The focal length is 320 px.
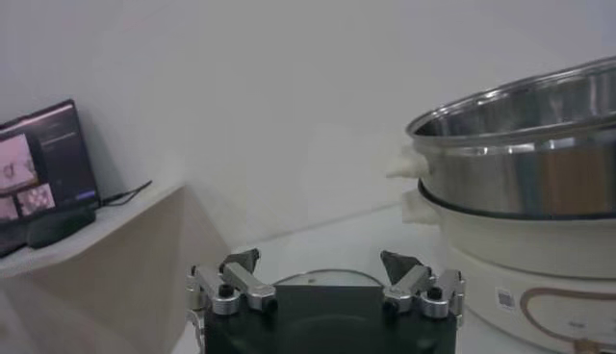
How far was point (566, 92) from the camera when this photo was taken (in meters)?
0.410

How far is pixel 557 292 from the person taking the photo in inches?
10.48

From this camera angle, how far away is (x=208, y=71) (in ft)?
2.265

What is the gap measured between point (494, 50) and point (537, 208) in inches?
19.35

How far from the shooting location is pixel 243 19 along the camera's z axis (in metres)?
0.654

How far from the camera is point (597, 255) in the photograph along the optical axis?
9.43 inches

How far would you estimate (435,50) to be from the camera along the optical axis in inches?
24.81

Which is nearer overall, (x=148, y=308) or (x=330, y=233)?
(x=330, y=233)

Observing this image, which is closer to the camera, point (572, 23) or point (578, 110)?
point (578, 110)

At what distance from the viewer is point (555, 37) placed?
0.587 metres

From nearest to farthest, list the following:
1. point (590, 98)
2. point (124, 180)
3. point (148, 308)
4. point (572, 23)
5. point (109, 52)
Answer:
point (590, 98)
point (572, 23)
point (109, 52)
point (124, 180)
point (148, 308)

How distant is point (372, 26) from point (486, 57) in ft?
0.762

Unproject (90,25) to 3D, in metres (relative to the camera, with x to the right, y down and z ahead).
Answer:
(-0.481, -0.336, 0.689)

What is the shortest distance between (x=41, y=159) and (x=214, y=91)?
445 millimetres

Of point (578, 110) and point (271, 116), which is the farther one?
point (271, 116)

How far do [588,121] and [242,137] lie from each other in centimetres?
61.4

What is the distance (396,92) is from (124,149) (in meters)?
0.644

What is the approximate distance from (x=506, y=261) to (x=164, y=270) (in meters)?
0.802

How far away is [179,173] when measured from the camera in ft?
2.489

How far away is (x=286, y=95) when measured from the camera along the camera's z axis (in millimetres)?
686

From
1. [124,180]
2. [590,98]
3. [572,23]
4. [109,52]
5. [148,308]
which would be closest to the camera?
[590,98]

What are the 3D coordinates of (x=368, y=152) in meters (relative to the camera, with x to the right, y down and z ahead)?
(0.130, -0.057, 0.702)

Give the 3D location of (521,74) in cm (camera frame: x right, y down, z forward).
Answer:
(41.6, -20.4, 61.6)
